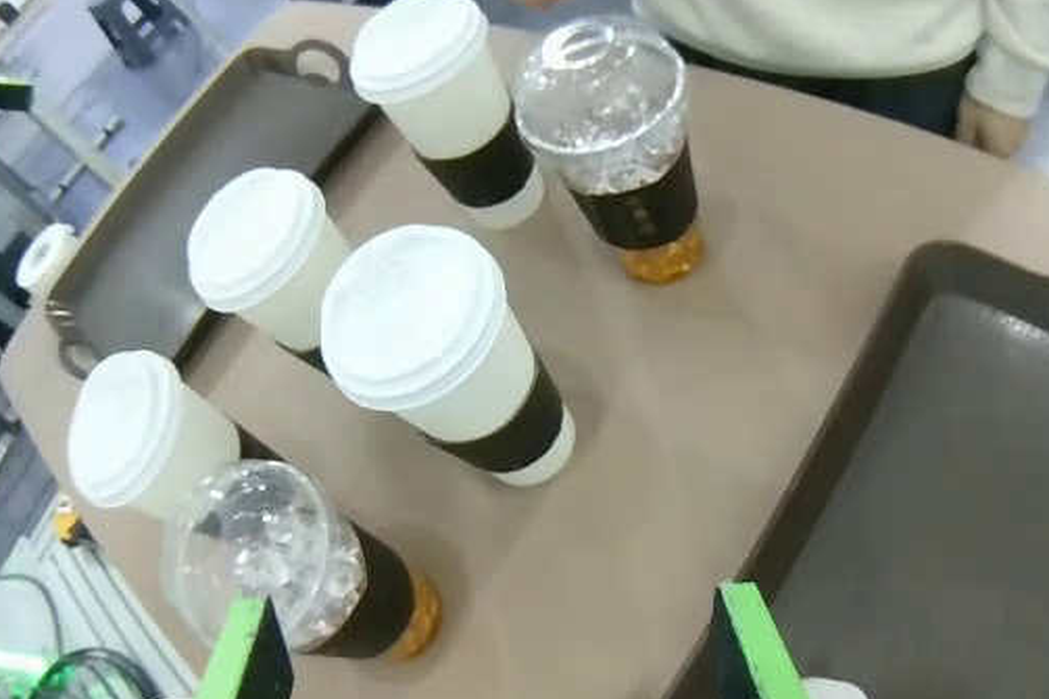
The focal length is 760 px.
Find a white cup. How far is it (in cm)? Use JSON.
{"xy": [424, 345], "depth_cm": 30.8}
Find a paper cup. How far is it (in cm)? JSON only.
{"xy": [424, 65], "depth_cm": 35.8}
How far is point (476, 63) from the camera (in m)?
0.380
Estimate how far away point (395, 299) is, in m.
0.323
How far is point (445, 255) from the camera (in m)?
0.325
